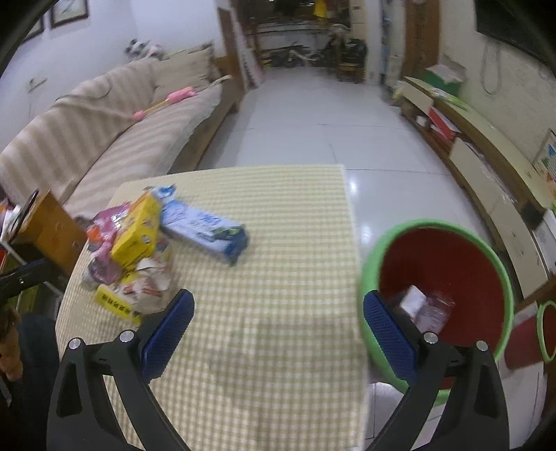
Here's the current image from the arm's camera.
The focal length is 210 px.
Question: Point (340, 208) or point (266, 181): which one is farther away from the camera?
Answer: point (266, 181)

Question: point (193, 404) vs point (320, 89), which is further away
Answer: point (320, 89)

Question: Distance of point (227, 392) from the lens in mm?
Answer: 177

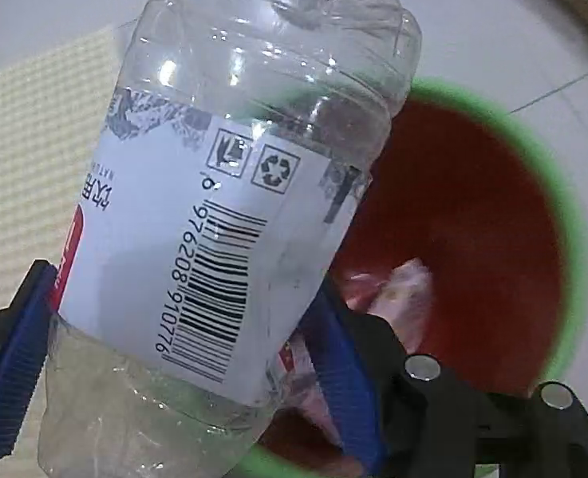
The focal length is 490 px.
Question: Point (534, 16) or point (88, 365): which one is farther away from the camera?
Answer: point (534, 16)

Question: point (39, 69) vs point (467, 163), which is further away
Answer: point (39, 69)

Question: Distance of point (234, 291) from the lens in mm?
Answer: 90

